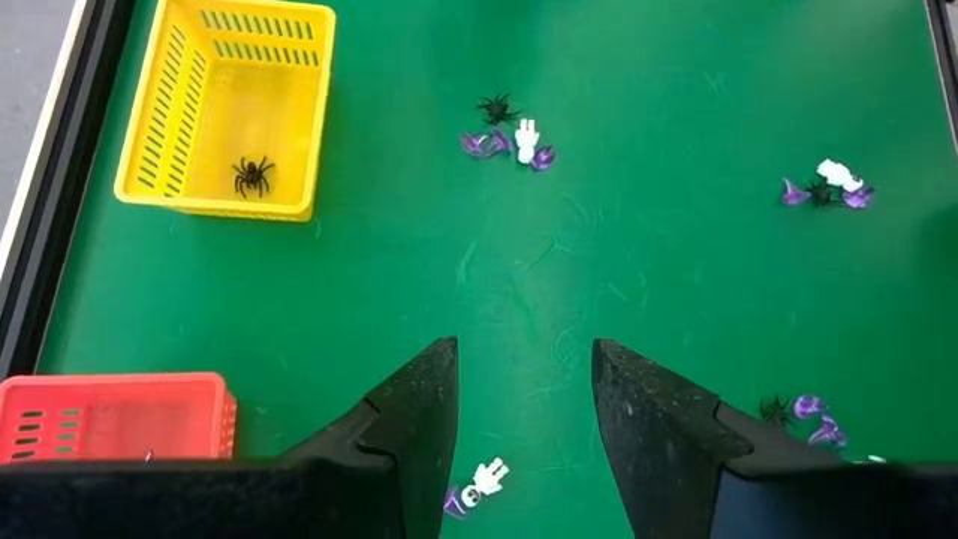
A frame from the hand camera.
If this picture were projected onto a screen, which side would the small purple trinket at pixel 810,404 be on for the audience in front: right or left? right
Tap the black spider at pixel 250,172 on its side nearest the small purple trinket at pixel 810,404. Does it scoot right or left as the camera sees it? left
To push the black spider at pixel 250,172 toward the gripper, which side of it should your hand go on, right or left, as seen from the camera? left
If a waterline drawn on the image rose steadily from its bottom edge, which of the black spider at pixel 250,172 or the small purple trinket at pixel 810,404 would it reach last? the black spider
